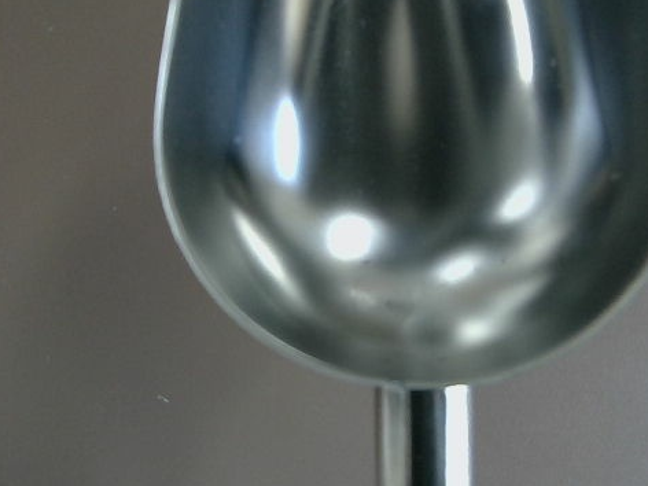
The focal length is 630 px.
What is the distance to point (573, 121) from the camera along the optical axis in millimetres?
127

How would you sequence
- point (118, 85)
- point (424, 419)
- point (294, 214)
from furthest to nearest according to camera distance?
point (118, 85) > point (294, 214) > point (424, 419)

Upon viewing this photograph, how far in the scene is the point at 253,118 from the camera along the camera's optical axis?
12.9 centimetres

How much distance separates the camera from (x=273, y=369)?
322mm

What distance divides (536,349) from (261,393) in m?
0.215

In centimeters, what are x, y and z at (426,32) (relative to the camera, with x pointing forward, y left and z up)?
(12.8, -2.1, 4.3)

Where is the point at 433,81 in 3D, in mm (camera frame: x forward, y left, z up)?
(127, -22, 32)

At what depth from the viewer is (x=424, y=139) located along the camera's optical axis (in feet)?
0.411

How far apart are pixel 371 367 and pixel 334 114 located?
1.97 inches

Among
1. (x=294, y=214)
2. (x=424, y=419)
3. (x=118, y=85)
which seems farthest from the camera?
(x=118, y=85)

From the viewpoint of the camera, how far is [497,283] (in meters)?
0.122

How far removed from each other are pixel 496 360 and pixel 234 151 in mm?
67

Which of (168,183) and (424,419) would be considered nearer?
(424,419)

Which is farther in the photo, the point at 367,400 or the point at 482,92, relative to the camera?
the point at 367,400

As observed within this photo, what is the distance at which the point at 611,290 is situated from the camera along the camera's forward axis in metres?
0.148

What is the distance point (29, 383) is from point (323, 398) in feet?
0.479

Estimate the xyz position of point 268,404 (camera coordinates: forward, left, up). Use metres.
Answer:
(0.323, 0.028, -0.082)

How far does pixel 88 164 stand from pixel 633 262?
0.249 m

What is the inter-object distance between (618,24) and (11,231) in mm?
283

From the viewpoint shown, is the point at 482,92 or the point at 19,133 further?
the point at 19,133

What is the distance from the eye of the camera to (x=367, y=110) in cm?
12.6

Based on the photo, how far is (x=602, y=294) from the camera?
0.462ft

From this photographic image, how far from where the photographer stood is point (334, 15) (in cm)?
12.9
